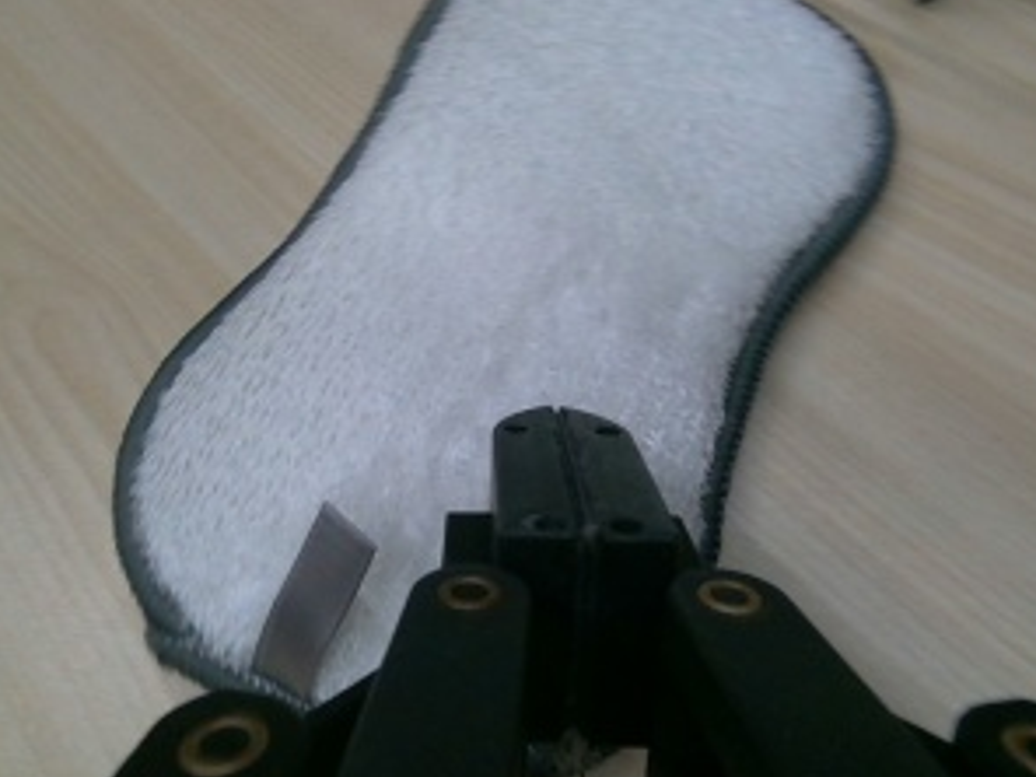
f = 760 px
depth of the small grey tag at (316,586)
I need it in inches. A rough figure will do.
4 inches, roughly.
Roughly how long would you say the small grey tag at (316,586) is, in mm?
26 millimeters.
